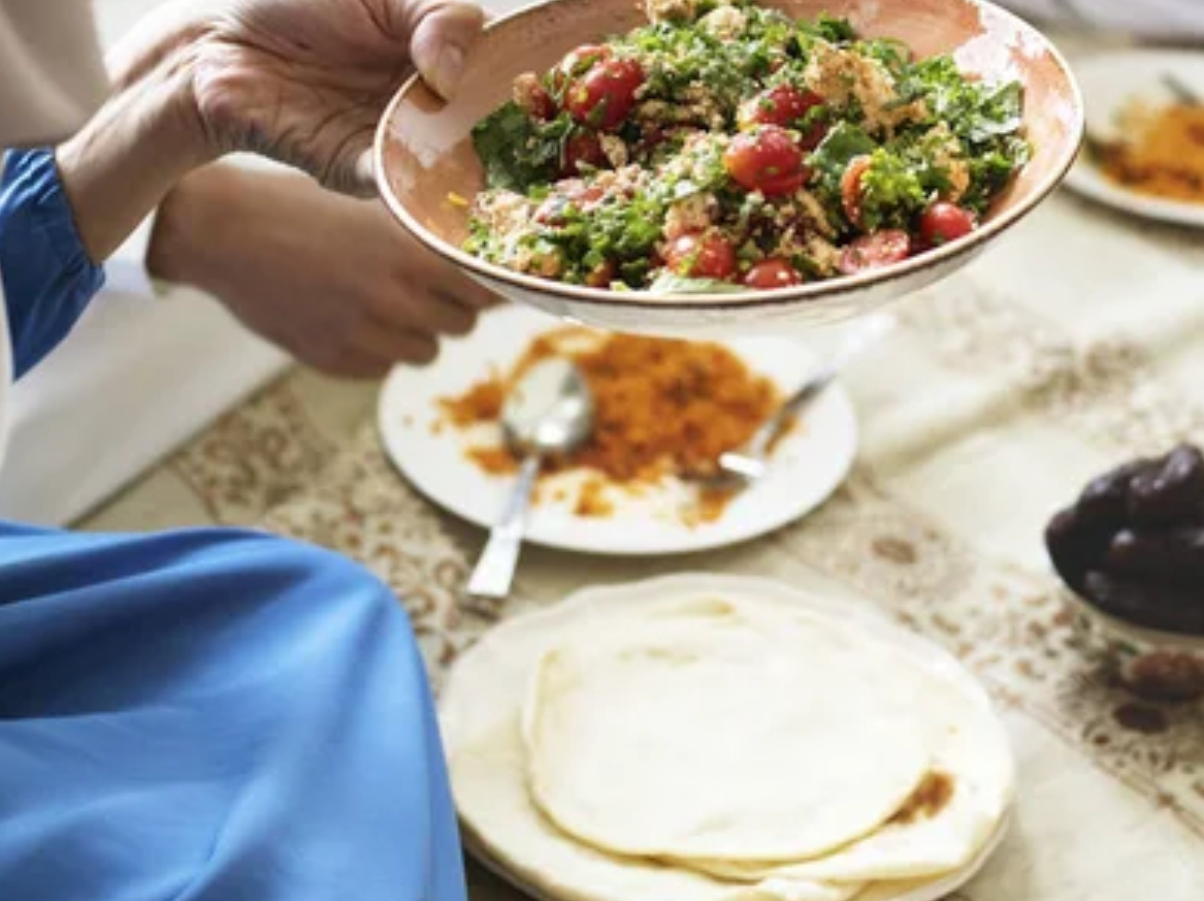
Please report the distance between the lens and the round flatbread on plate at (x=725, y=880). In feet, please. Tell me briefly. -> Roughly 4.0 feet from the viewpoint.
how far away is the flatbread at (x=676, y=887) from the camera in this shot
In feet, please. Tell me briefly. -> About 4.0 feet from the camera.
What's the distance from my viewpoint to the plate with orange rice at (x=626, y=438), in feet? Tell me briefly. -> 4.9 feet.
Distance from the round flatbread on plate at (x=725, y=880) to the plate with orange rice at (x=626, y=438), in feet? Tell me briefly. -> Looks like 1.1 feet.
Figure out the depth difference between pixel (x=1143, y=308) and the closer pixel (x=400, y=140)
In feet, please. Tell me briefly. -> Just about 1.7 feet.
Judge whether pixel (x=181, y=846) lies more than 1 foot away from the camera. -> Yes.
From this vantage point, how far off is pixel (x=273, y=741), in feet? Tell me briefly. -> Around 3.7 feet.
